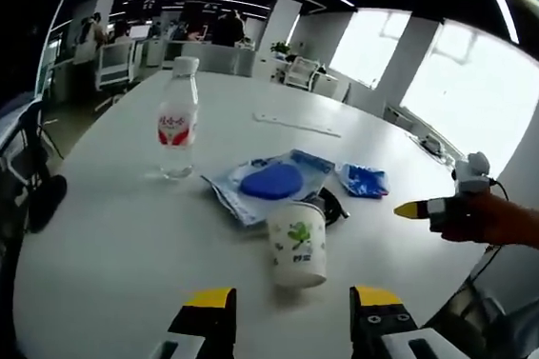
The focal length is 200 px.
Length of the paper cup (longest side)?
Answer: 8.8cm
How far should the jaws open to grab the paper cup?
Answer: 5.6cm
checking depth order, the small blue packet seen at (367, 183) or the paper cup nearer the camera?
Answer: the paper cup
